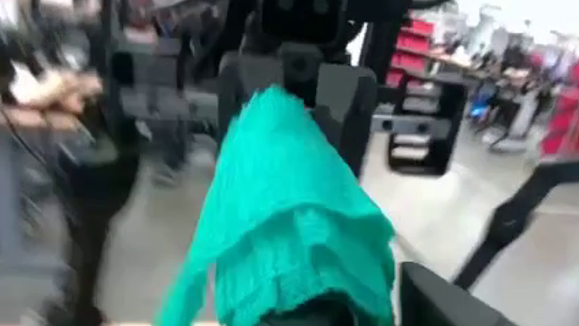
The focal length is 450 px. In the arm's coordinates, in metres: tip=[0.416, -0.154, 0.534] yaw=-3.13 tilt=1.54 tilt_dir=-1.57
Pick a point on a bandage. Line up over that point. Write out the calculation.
Bandage: pixel (293, 218)
Going straight down, the gripper lands at: (369, 283)
Error right in the picture ≈ -0.021 m
Error up in the picture ≈ -0.003 m
Picture right, in the arm's axes = (cos(yaw), sin(yaw)) = (cos(-3.13), sin(-3.13)) = (-1.000, -0.012)
Picture up, in the arm's axes = (-sin(yaw), cos(yaw)) = (0.012, -1.000)
Move = error right × picture right + error up × picture up = -0.021 × (-1.000, -0.012) + (-0.003) × (0.012, -1.000) = (0.021, 0.003) m
New position = tip + move = (0.416, -0.154) + (0.021, 0.003) = (0.437, -0.151) m
Distance to move = √(0.021² + 0.003²) = 0.021 m
Lined up already (within 0.02 m)? 0.021 ≥ 0.02, so no
